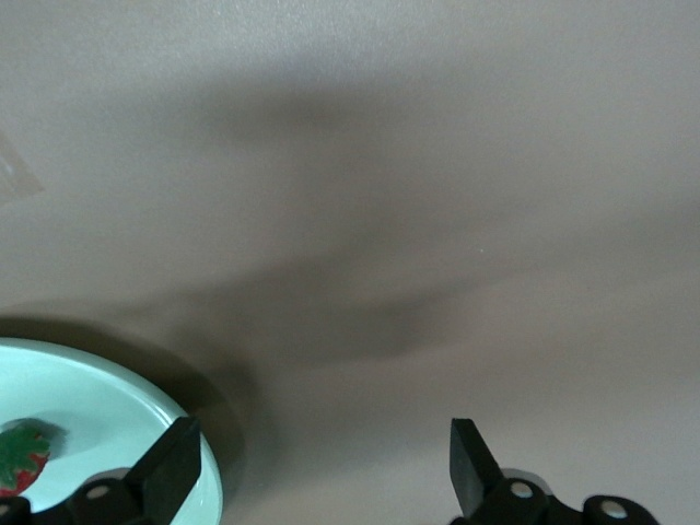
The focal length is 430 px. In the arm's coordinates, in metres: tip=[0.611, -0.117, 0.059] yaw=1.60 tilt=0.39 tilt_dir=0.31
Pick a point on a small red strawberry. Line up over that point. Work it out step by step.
Small red strawberry: pixel (25, 453)
Spot straight below the gripper: (319, 330)
Error right in the image ≈ -0.148 m
Error up in the image ≈ -0.044 m
Image right, in the arm's axes = (cos(yaw), sin(yaw)) = (cos(1.60), sin(1.60)) = (-0.029, 1.000)
Image up, in the arm's axes = (-sin(yaw), cos(yaw)) = (-1.000, -0.029)
Move = error right × image right + error up × image up = -0.148 × (-0.029, 1.000) + (-0.044) × (-1.000, -0.029) = (0.048, -0.147) m
Target = tip + move = (0.611, -0.117) + (0.048, -0.147) = (0.659, -0.264) m
Distance to move = √(0.048² + (-0.147)²) = 0.155 m
Lined up before moving (within 0.02 m)? 0.155 ≥ 0.02, so no
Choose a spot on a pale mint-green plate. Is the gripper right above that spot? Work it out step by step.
Pale mint-green plate: pixel (113, 415)
Spot straight below the gripper: (319, 330)
Error right in the image ≈ -0.112 m
Error up in the image ≈ -0.040 m
Image right, in the arm's axes = (cos(yaw), sin(yaw)) = (cos(1.60), sin(1.60)) = (-0.029, 1.000)
Image up, in the arm's axes = (-sin(yaw), cos(yaw)) = (-1.000, -0.029)
Move = error right × image right + error up × image up = -0.112 × (-0.029, 1.000) + (-0.040) × (-1.000, -0.029) = (0.043, -0.111) m
Target = tip + move = (0.611, -0.117) + (0.043, -0.111) = (0.654, -0.228) m
Distance to move = √(0.043² + (-0.111)²) = 0.119 m
Lined up (within 0.02 m)? 0.119 ≥ 0.02, so no
